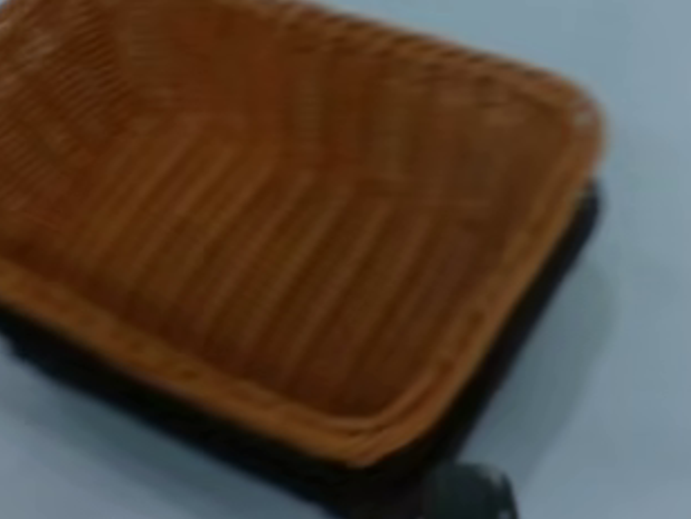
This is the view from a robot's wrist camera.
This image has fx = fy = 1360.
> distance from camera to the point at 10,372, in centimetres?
~70.8 cm.
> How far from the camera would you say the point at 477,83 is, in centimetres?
~59.6 cm.
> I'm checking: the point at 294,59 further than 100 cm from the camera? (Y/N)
N.
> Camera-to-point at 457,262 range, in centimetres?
~64.9 cm.
